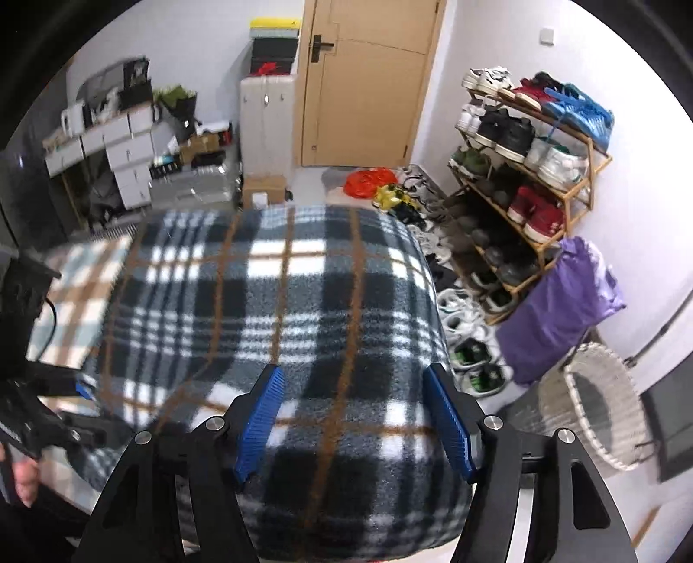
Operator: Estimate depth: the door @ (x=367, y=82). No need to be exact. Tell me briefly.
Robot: Looks like 1428 millimetres.
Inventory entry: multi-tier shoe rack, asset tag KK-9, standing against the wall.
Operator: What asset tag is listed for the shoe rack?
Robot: The shoe rack's asset tag is KK-9.
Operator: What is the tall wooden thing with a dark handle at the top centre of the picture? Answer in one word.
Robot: Door
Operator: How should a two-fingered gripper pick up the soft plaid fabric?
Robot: Pinch a fold and lift gently
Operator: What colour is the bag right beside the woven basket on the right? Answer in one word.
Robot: Purple
